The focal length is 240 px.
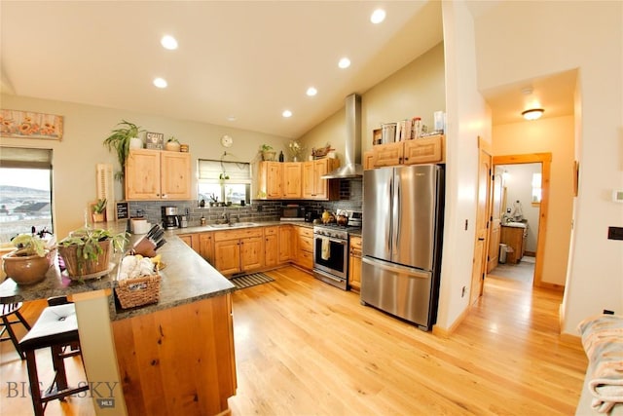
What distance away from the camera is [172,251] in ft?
8.20

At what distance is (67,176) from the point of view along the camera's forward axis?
3.33 m

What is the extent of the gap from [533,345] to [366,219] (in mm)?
2123

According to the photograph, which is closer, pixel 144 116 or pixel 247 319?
pixel 247 319

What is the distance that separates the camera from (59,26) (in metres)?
2.25

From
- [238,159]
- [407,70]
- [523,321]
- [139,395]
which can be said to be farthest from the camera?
[238,159]

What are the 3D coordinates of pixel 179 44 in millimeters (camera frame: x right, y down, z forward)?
(-1455, -1805, 2598)

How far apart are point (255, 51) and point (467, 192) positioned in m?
2.99

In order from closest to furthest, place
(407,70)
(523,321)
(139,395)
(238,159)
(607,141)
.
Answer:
(139,395)
(607,141)
(523,321)
(407,70)
(238,159)

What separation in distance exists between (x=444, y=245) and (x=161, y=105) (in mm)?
4413

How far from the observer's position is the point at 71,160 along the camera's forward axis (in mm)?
3342

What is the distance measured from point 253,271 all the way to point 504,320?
3822 mm

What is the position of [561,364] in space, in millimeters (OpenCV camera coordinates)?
(2256, 1416, 2127)

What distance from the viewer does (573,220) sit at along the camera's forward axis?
240cm

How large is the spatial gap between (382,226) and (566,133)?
3392mm

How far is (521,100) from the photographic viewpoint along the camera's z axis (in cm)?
304

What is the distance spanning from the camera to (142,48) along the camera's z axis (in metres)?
2.58

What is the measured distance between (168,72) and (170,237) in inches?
85.7

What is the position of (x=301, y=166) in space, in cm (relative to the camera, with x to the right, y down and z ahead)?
(-22, -88, 495)

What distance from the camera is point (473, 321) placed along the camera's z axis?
288cm

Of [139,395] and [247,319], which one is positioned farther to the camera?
[247,319]

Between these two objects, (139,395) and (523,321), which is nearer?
(139,395)

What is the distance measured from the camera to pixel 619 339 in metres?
1.18
